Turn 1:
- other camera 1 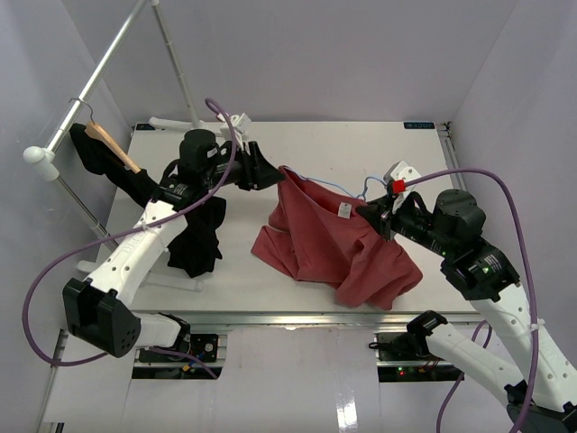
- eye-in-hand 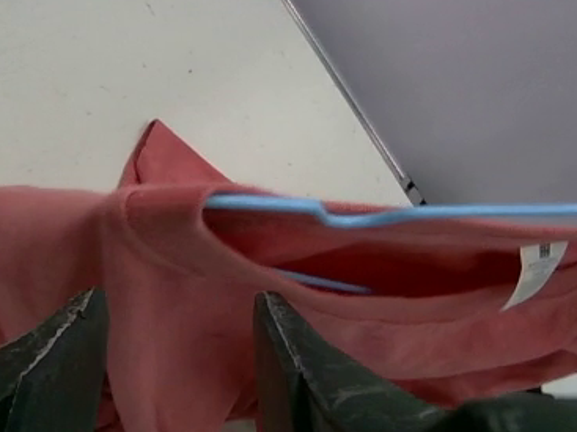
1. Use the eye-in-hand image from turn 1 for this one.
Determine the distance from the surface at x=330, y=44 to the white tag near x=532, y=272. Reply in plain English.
The surface at x=330, y=44 and the white tag near x=532, y=272 sit about 59cm from each other.
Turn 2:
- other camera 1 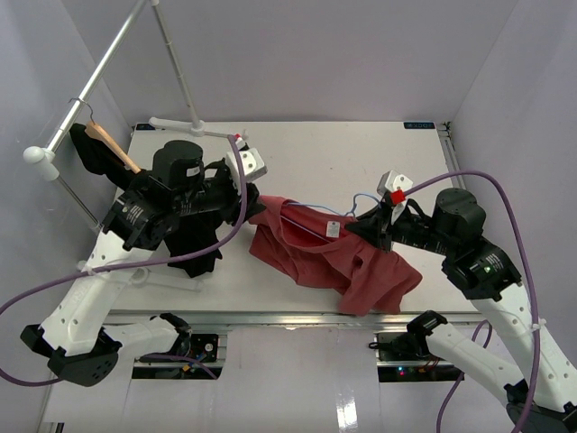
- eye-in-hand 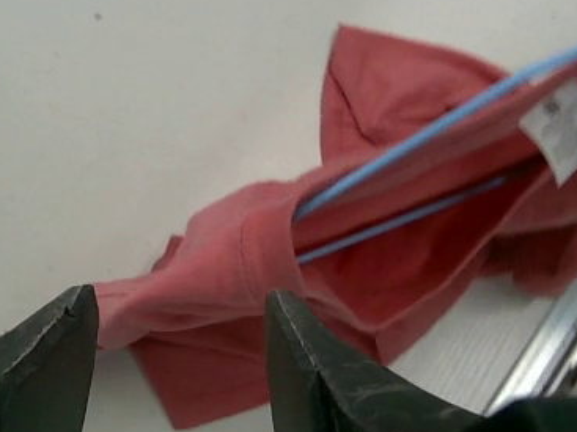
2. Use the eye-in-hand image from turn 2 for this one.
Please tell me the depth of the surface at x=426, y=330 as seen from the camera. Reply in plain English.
From the lens, the surface at x=426, y=330 is about 51cm away.
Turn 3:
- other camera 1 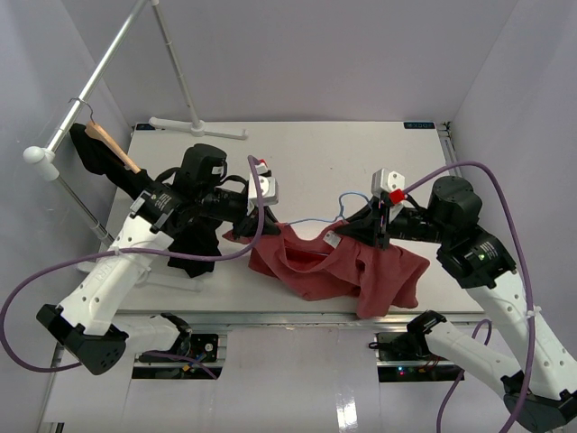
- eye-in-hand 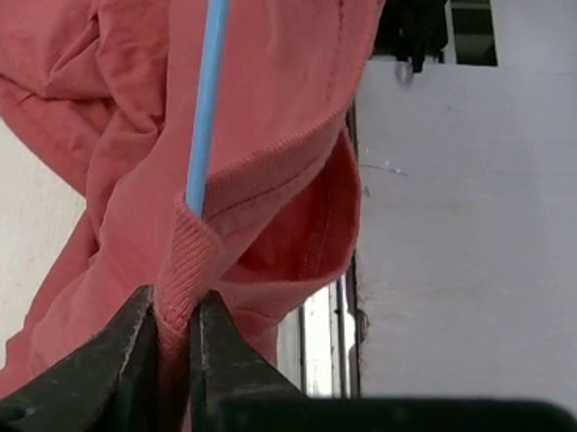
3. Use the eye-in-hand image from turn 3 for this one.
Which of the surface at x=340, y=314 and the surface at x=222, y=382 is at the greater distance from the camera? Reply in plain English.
Comparing how far the surface at x=340, y=314 and the surface at x=222, y=382 are from the camera, the farther is the surface at x=340, y=314.
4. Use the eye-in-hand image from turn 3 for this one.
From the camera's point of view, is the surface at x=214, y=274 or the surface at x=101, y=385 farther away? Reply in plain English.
Depth comparison of the surface at x=101, y=385 and the surface at x=214, y=274: the farther is the surface at x=214, y=274.
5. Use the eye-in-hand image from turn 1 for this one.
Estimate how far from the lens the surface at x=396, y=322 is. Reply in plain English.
The surface at x=396, y=322 lies at roughly 26cm from the camera.
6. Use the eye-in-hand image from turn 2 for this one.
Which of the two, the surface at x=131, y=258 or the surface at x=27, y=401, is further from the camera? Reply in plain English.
Between the surface at x=131, y=258 and the surface at x=27, y=401, the more distant from the lens is the surface at x=131, y=258.
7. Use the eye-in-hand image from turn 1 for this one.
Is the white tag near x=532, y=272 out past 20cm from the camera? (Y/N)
Y
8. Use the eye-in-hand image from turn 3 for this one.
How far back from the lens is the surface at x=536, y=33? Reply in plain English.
In camera coordinates, the surface at x=536, y=33 has a depth of 55cm.
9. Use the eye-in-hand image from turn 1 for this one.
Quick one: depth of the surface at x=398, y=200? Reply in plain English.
Relative to the camera, the surface at x=398, y=200 sits at a depth of 77cm.
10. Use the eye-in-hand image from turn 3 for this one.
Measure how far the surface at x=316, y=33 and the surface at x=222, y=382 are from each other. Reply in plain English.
Between the surface at x=316, y=33 and the surface at x=222, y=382, the distance is 11cm.
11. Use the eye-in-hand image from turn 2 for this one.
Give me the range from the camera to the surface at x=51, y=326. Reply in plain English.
The z-distance from the camera to the surface at x=51, y=326 is 11cm.
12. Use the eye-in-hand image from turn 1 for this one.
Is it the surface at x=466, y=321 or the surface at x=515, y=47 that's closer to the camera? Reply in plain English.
Between the surface at x=515, y=47 and the surface at x=466, y=321, the nearer to the camera turns out to be the surface at x=466, y=321.
